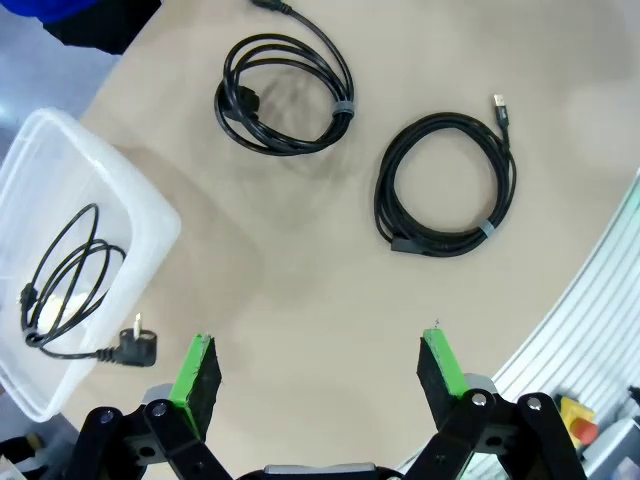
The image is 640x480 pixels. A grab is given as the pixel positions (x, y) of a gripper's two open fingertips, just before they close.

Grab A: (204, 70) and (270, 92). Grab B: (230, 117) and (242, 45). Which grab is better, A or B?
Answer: A

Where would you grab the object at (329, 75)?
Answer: [[213, 132], [263, 101]]

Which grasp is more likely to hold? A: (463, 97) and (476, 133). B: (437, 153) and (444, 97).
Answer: B

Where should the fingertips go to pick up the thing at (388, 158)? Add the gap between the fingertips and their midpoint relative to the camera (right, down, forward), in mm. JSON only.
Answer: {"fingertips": [[419, 108], [434, 144]], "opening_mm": 40, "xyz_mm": [109, -121, 341]}

